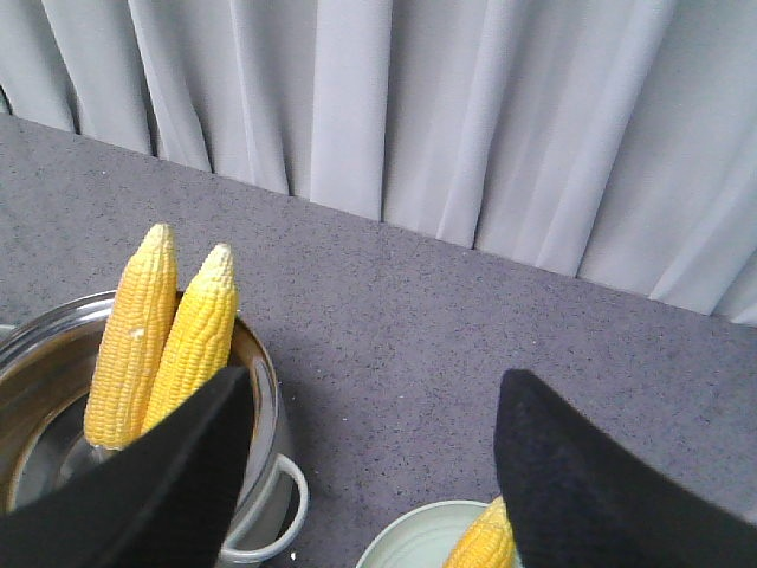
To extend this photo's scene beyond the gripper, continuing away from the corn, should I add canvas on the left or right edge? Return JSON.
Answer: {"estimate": "right"}
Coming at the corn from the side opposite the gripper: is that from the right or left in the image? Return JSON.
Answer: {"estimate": "left"}
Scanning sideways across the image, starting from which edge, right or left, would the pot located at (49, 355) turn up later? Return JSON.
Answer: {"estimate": "right"}
